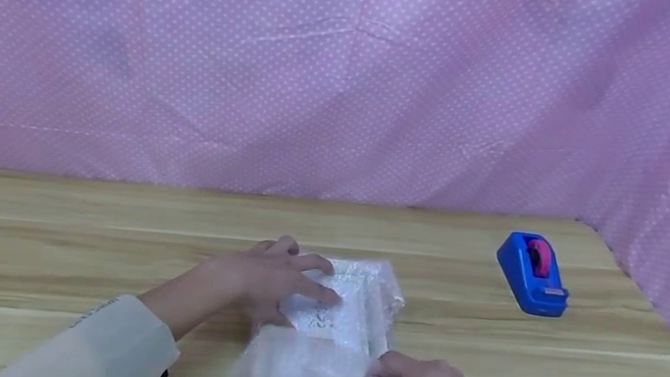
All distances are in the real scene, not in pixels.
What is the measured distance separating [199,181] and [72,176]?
0.198 meters

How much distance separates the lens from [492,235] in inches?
29.51

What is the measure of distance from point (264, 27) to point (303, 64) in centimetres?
7.0

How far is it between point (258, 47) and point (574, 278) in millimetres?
560

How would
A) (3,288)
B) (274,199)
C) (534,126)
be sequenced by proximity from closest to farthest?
(3,288) → (534,126) → (274,199)

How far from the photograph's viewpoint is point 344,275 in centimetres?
59.2

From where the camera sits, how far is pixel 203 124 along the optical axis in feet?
2.022

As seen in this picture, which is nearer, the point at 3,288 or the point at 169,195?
the point at 3,288

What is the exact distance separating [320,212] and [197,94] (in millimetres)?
277

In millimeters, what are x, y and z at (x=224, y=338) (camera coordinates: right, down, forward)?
(-120, 177, 504)

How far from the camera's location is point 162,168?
0.679m

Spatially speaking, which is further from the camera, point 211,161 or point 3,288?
point 211,161

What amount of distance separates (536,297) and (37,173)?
0.736 m

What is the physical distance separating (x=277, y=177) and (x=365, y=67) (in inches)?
9.49

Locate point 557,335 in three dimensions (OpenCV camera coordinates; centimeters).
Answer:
(27.0, 19.7, 61.1)

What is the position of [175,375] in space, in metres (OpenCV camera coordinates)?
(-0.163, 0.210, 0.479)

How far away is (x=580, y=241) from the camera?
742mm

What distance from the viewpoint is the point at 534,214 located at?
2.582ft

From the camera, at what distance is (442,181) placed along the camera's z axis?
72.1 centimetres

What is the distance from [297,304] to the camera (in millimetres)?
568

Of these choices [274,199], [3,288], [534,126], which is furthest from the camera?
[274,199]

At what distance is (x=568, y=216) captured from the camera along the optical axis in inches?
31.22
